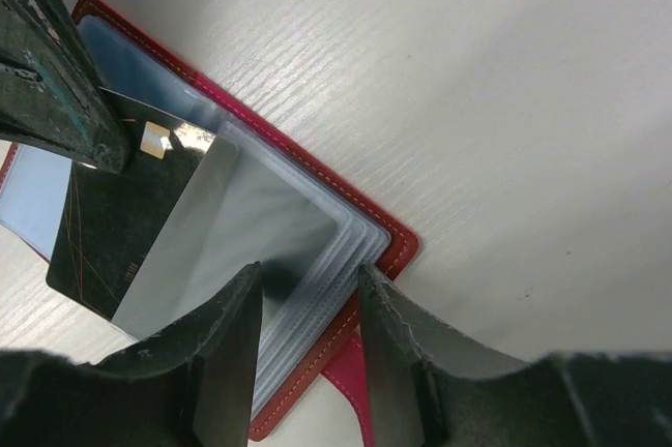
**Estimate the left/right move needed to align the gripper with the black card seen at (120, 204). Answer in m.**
Just about 0.068 meters left.

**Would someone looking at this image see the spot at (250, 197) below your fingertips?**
No.

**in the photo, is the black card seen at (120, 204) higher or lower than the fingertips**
In the photo, the black card seen at (120, 204) appears higher than the fingertips.

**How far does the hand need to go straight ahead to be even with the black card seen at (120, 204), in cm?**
Roughly 2.5 centimeters ahead of the tips.

